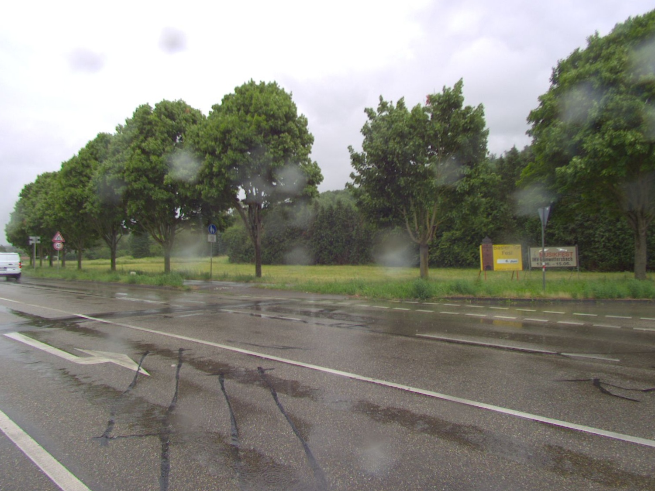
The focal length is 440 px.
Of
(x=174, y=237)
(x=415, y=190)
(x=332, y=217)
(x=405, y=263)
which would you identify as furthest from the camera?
(x=332, y=217)

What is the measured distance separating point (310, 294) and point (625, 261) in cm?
3151

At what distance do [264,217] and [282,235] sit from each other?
42.2m

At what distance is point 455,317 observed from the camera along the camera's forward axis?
1548cm

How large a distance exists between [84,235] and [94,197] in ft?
37.6

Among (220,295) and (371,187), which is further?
(371,187)

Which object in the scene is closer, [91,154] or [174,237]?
[174,237]

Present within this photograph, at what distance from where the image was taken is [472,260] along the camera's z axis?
44044mm

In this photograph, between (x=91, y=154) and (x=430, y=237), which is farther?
(x=91, y=154)

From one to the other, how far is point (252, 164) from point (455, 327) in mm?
12171

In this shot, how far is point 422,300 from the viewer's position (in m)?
15.4

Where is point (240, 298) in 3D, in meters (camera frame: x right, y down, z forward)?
(-3.34, 1.98, 16.47)

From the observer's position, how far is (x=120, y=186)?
2745 centimetres

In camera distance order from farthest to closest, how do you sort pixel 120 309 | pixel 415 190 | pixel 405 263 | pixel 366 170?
1. pixel 405 263
2. pixel 366 170
3. pixel 415 190
4. pixel 120 309

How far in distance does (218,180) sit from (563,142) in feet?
52.5

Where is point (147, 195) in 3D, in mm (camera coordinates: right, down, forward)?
(-11384, -3068, 26868)

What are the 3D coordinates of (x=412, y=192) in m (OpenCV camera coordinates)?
(3.87, -2.36, 20.31)

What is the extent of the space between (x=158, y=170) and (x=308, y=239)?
37942 millimetres

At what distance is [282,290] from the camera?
742 inches

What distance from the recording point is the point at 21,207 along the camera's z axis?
5475cm

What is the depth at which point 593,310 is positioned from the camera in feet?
48.1

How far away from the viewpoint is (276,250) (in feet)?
218

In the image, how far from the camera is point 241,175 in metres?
21.7
